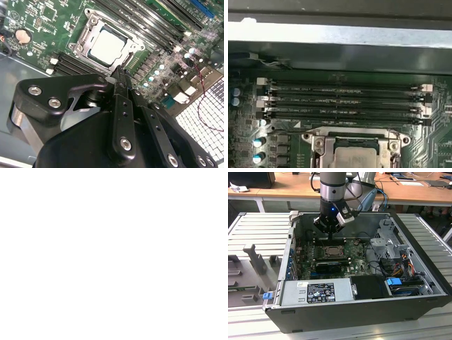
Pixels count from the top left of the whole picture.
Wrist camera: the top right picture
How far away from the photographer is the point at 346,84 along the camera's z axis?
236 mm

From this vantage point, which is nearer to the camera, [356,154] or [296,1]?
[296,1]

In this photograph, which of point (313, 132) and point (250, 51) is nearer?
point (250, 51)

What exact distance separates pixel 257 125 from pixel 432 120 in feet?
0.547

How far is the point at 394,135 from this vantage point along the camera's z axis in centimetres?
23.4

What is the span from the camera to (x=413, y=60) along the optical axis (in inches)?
7.08

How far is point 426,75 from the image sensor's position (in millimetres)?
236

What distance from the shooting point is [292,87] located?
23.3cm

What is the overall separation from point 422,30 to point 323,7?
0.117 ft

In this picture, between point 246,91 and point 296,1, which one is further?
point 246,91

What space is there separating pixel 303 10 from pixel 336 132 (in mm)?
162

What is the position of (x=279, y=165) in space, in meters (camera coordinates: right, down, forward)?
(-0.057, 0.077, 0.227)

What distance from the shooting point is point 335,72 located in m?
0.234

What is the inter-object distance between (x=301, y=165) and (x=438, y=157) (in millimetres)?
130

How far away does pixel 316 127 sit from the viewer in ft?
0.762

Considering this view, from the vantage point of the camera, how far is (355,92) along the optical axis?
0.236m

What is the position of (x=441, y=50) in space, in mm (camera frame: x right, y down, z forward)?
(37, -12, 94)

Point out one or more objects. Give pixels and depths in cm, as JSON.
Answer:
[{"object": "cpu cover", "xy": [322, 163], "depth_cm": 22.4}]
